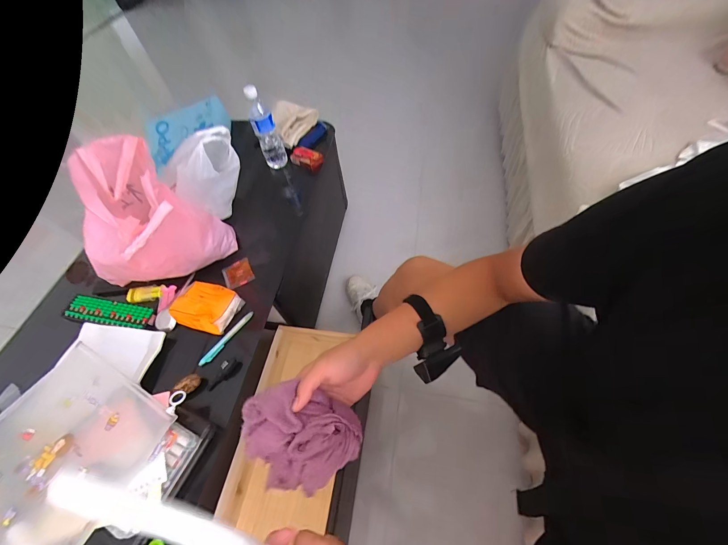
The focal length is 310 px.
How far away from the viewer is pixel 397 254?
1155mm

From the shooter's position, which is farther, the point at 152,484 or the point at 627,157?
the point at 627,157

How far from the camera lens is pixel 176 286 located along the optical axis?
27.98 inches

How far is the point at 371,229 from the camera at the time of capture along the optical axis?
1.099 meters

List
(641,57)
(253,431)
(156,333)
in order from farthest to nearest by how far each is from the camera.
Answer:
(641,57) → (156,333) → (253,431)

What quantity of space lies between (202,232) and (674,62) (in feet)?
4.340

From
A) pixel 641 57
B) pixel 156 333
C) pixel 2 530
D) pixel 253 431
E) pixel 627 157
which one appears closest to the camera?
pixel 253 431

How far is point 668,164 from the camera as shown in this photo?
693 millimetres

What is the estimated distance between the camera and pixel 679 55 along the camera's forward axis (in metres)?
0.862

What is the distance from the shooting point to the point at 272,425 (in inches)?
13.07

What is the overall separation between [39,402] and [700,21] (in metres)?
1.749

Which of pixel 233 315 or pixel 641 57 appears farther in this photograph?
pixel 641 57

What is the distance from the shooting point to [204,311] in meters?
0.639

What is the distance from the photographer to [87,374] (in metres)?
0.550

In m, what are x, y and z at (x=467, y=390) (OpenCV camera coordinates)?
(0.349, 0.395, 1.041)

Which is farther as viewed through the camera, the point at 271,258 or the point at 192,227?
the point at 271,258

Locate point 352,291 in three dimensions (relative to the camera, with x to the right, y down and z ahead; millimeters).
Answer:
(-38, 61, 1026)

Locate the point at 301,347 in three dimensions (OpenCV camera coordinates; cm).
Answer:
(-17.4, 21.1, 86.8)

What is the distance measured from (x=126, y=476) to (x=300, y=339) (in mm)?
438

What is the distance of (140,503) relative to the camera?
257 mm

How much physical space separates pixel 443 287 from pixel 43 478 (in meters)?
0.652

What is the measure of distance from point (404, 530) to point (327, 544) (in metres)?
0.976

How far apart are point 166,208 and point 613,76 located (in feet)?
3.715
